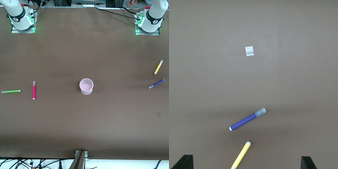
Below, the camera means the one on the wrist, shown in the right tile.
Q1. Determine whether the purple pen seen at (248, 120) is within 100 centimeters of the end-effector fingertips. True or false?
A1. True

